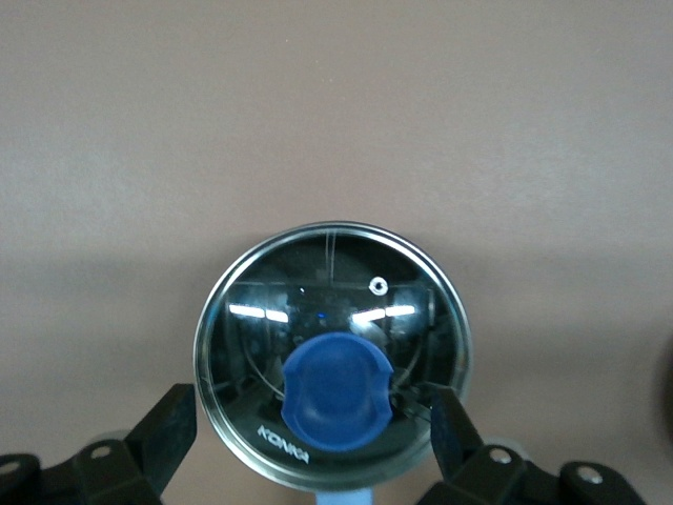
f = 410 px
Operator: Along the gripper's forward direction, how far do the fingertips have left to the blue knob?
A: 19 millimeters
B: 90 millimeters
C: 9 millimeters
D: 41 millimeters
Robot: D
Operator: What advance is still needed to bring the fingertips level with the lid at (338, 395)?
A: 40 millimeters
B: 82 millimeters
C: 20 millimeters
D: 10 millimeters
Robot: A
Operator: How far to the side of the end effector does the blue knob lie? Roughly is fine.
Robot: right: 9 millimeters
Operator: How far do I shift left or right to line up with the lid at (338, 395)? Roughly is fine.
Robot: right: 9 millimeters
